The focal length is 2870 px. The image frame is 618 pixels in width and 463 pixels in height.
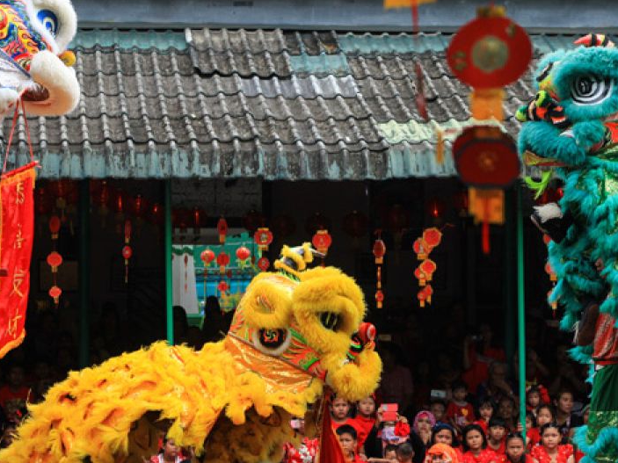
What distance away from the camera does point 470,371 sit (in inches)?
921

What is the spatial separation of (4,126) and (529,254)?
818 centimetres

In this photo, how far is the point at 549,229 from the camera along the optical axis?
480 inches

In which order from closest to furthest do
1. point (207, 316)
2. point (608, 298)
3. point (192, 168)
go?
point (608, 298)
point (192, 168)
point (207, 316)

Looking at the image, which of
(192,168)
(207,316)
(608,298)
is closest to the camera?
(608,298)

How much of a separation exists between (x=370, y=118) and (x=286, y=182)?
4907 millimetres

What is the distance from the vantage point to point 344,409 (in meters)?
20.2

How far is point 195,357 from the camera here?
12.9 m

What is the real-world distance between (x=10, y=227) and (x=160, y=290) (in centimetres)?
1222

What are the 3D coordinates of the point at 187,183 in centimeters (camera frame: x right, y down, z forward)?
(-106, -42, 2503)

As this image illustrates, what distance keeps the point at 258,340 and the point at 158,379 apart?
0.63m

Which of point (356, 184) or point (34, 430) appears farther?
point (356, 184)

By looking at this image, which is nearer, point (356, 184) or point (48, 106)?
point (48, 106)

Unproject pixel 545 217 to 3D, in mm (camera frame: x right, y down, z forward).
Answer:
(1004, -60, 12180)

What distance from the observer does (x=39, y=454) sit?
1239 cm

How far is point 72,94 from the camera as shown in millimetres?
13859

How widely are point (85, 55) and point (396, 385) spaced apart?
3.53 meters

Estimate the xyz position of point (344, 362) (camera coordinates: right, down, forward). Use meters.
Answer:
(0.16, 0.59, 12.85)

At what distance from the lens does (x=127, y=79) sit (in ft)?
71.0

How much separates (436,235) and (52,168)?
4133 mm

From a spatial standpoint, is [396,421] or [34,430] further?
[396,421]

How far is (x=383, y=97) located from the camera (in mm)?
21573

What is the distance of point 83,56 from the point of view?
72.9 ft
